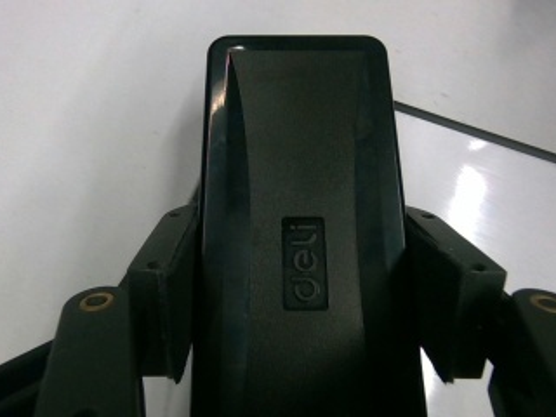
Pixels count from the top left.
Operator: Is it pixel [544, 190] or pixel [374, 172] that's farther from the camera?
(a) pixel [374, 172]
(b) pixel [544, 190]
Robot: (b)
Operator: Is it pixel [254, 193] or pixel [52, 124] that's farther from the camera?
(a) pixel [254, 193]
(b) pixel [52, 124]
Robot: (b)
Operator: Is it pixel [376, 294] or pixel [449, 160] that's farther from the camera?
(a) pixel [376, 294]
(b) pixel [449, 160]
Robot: (b)
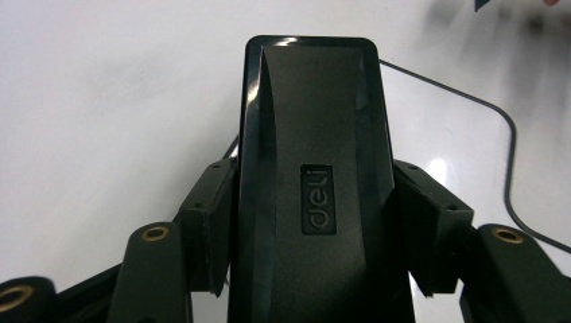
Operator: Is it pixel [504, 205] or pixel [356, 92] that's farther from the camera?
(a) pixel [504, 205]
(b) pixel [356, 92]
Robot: (a)
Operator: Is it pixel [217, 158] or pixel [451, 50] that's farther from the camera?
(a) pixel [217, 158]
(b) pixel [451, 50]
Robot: (b)
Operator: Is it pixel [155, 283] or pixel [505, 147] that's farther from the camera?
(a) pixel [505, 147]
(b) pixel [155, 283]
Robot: (a)
